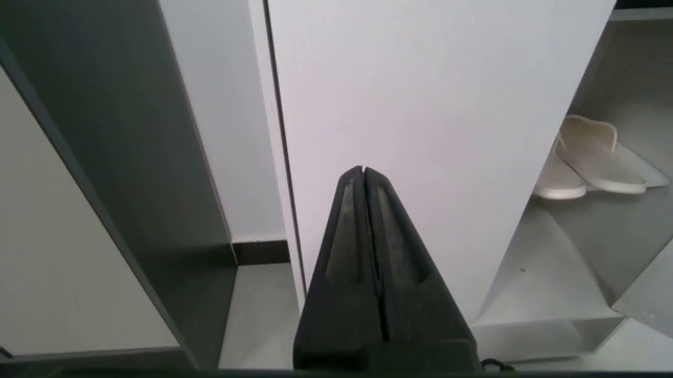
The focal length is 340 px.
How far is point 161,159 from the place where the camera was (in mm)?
495

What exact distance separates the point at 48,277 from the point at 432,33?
0.51 meters

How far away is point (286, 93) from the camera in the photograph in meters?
0.29

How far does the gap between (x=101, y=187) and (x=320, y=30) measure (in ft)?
0.93

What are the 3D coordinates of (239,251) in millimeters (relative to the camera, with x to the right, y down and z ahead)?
(-236, 140, 841)

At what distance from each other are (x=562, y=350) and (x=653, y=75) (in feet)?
1.64

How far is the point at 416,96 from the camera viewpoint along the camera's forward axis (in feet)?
0.97

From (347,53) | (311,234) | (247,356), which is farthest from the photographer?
(247,356)

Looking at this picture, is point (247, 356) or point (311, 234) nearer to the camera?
point (311, 234)

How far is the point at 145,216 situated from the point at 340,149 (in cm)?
28.8

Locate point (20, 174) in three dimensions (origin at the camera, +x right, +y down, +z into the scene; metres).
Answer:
(-0.298, -0.019, 0.323)

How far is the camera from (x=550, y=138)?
0.34m

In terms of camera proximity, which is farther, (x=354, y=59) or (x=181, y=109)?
(x=181, y=109)

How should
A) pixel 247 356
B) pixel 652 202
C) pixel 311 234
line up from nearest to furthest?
pixel 311 234, pixel 652 202, pixel 247 356

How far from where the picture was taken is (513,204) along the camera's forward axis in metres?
0.39

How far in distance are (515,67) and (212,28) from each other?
1.446 ft

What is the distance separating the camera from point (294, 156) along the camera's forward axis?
0.33 metres

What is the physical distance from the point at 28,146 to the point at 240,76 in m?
0.33

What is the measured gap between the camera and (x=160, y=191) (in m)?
0.49

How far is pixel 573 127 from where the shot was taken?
0.54 meters

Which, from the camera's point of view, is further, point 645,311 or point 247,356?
point 247,356

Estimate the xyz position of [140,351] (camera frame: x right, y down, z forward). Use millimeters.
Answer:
(-313, 252, 548)

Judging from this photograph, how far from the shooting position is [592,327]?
2.090ft
